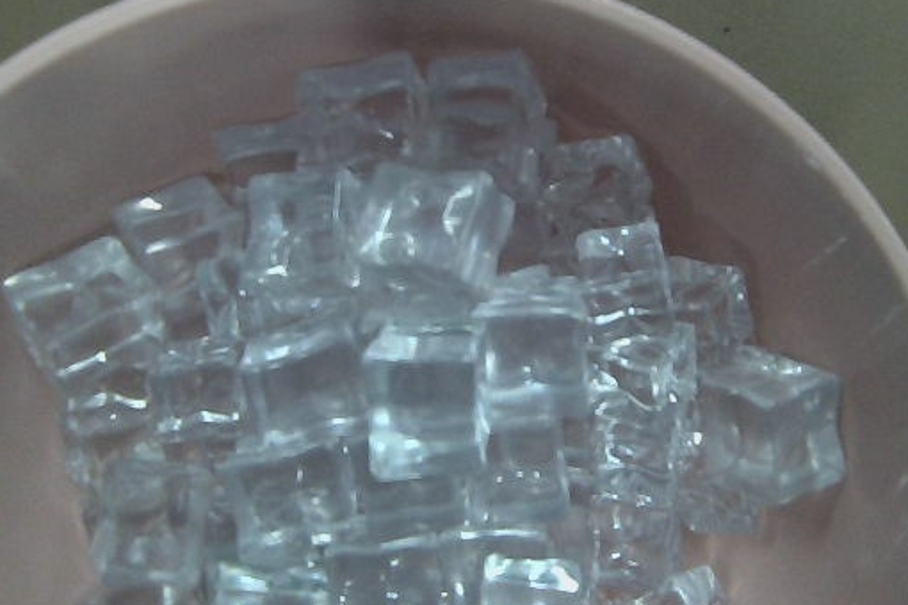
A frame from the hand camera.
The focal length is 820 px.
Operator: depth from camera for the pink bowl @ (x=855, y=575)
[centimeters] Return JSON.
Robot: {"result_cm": 16.3}
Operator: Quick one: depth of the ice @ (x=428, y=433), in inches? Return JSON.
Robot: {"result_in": 6.2}
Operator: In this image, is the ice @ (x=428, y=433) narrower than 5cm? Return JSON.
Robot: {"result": true}
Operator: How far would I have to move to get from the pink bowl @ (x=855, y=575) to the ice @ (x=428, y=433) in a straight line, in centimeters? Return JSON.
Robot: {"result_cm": 9.0}
